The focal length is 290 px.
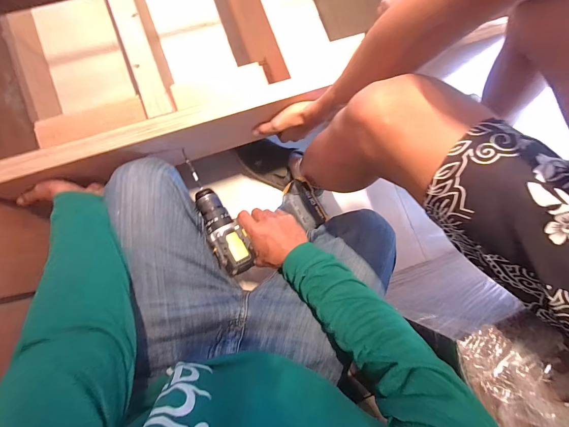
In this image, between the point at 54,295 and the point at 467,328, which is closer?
the point at 54,295

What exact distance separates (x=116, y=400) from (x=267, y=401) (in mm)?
140

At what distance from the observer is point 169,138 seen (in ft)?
1.908

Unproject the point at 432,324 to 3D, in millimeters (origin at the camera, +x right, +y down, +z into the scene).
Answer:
(208, 156, 405)

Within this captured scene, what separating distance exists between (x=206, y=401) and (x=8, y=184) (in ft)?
1.530

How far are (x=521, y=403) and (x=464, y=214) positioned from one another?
235mm

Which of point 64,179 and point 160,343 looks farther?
point 64,179

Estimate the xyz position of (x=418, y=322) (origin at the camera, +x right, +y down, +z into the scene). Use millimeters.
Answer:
(199, 162, 427)

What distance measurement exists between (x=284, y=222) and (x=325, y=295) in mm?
140

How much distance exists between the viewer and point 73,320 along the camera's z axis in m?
0.308

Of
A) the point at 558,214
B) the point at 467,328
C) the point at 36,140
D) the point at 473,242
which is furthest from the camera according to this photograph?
the point at 36,140

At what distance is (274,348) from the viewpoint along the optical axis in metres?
0.441

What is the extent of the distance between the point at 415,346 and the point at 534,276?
0.513ft

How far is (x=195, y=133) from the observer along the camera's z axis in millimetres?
618

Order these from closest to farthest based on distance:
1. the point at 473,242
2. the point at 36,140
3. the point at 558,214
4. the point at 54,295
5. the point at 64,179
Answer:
the point at 558,214 → the point at 473,242 → the point at 54,295 → the point at 64,179 → the point at 36,140

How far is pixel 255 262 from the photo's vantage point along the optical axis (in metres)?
0.511

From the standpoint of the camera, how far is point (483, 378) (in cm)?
33.6

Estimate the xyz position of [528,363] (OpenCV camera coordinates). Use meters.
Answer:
(0.282, 0.174, 0.333)

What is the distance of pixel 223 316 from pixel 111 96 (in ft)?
2.344

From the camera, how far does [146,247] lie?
43.0cm

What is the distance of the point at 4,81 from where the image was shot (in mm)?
531

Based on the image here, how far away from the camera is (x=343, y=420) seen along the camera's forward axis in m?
0.299

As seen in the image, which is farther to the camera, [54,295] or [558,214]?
[54,295]
